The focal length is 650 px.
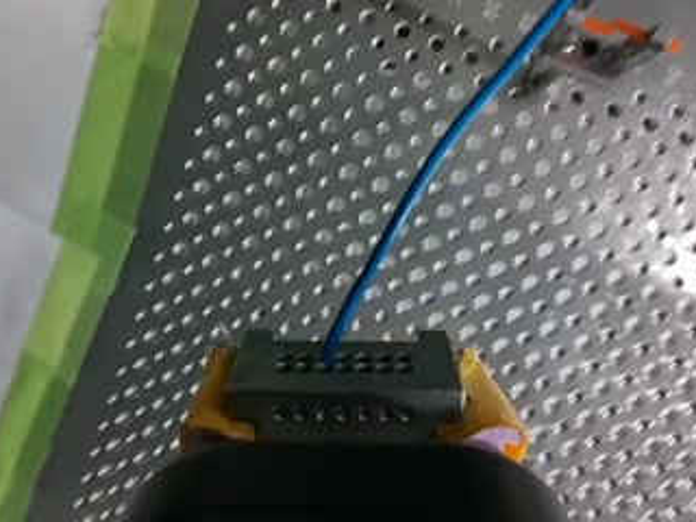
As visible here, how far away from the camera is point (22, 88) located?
0.40m

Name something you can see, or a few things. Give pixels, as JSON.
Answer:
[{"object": "blue cable", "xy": [412, 199]}, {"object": "orange-tipped clip", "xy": [618, 38]}, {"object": "grey connector", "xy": [344, 396]}]

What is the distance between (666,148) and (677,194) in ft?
0.08

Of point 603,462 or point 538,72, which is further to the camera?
point 603,462

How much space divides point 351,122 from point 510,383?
177 mm

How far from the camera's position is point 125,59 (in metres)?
0.39

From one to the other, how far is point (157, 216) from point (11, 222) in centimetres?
9.9

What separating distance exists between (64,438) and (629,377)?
358mm

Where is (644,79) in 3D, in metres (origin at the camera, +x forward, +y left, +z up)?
(0.348, -0.154, 0.094)

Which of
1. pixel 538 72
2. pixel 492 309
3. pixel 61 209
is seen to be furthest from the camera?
pixel 61 209

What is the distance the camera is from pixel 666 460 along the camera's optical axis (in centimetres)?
37.8

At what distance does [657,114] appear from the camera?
1.148 ft

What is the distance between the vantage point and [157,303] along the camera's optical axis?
408mm

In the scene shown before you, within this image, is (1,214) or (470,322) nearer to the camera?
(470,322)

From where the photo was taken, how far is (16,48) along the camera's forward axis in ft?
1.30

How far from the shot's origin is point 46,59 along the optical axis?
0.39 metres

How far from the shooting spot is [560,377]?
38.0 cm

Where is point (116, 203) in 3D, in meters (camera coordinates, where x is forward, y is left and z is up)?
(0.401, 0.142, 0.035)
